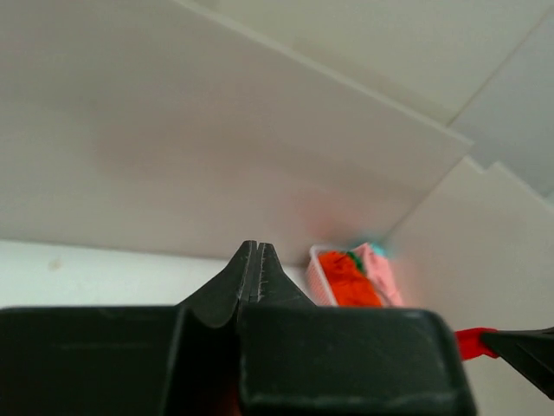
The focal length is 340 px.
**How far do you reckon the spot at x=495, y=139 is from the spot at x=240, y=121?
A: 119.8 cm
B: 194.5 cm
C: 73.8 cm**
C

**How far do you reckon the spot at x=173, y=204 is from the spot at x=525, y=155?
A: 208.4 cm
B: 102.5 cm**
B

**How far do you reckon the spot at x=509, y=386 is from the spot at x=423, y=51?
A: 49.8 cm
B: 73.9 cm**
B

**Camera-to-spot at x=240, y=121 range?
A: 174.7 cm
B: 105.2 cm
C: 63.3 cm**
C

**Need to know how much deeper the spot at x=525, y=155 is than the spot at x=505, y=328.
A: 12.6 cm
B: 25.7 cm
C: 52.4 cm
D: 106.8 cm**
B

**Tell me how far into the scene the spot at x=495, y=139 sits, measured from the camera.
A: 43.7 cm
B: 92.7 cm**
B

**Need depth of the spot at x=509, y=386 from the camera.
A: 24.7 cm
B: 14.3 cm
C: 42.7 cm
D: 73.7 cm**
D

